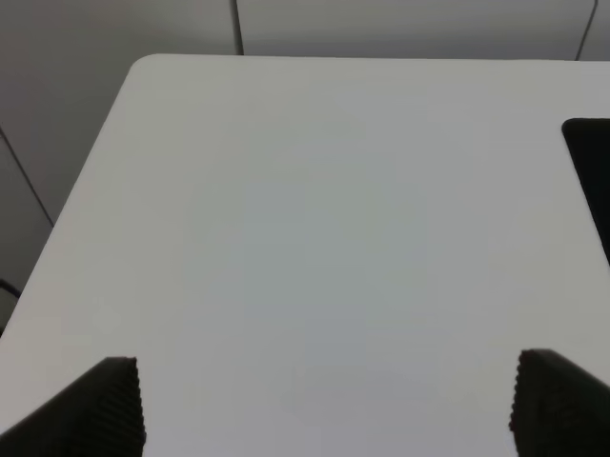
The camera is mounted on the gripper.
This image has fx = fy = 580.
The distance between the lens and the spot at pixel 483,374 is 377 millimetres.
The camera's distance to the spot at pixel 462,222 comes out to 460 millimetres.
In this image, the depth of the spot at pixel 18,152 is roughly 752 millimetres.
The scene depth at the spot at pixel 401,250 is 440 millimetres.
The distance from the camera to the spot at pixel 357,440 is 347 millimetres.
